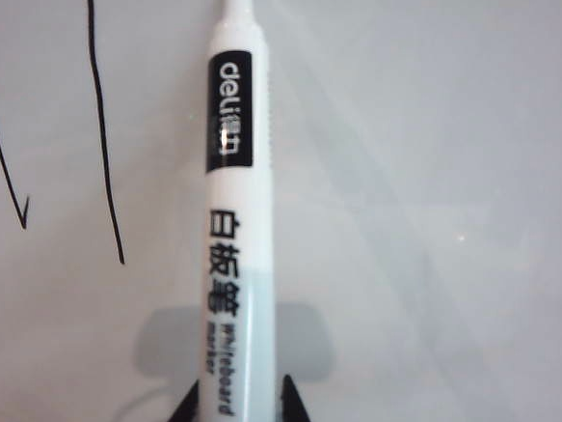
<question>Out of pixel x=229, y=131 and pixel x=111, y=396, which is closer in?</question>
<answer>Pixel x=229, y=131.</answer>
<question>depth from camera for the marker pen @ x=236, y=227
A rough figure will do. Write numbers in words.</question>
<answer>Nine centimetres.</answer>
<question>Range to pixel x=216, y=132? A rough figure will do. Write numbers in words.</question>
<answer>Nine centimetres.</answer>
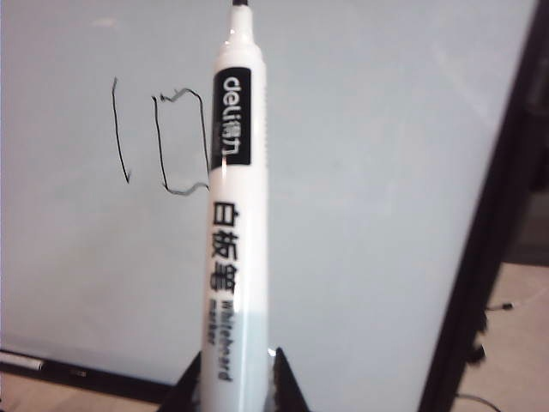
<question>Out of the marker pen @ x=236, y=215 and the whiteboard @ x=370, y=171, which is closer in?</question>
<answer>The marker pen.</answer>
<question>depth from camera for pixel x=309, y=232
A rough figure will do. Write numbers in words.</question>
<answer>Forty-five centimetres.</answer>
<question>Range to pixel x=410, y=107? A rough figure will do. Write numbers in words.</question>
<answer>Thirty-six centimetres.</answer>
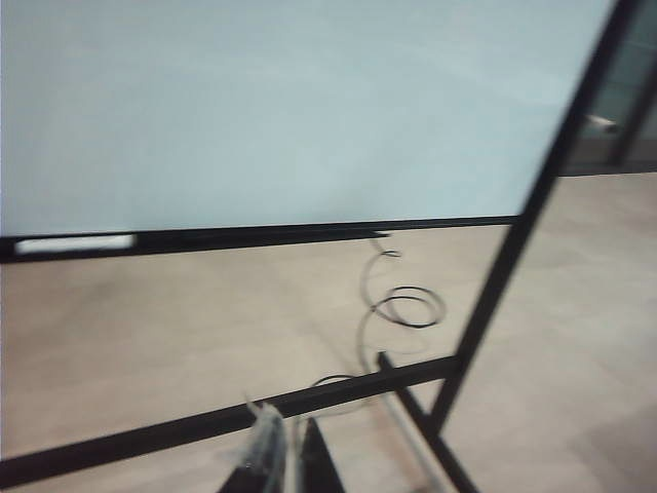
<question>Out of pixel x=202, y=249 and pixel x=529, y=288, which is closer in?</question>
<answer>Pixel x=202, y=249.</answer>
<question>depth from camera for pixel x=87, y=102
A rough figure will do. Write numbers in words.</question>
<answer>Forty-five centimetres.</answer>
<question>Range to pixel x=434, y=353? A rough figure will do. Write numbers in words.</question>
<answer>One hundred forty-eight centimetres.</answer>
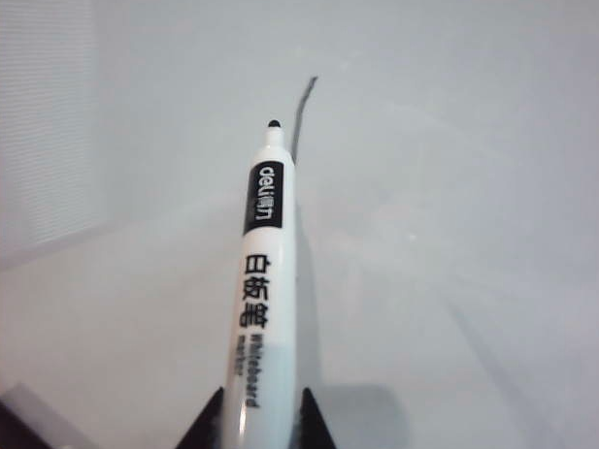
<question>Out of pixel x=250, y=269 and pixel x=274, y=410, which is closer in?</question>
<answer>Pixel x=274, y=410.</answer>
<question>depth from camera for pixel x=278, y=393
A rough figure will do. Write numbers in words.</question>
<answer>Nine centimetres.</answer>
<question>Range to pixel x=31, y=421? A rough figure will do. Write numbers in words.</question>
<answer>Fifty-four centimetres.</answer>
